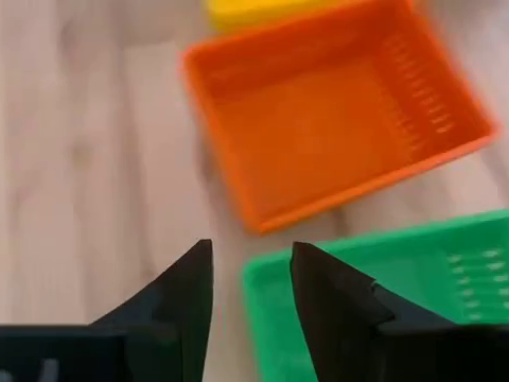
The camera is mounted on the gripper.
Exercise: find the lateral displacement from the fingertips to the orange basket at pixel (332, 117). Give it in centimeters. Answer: Right 7.0 cm.
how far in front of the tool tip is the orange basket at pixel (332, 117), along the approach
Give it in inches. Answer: Around 6.5 in.
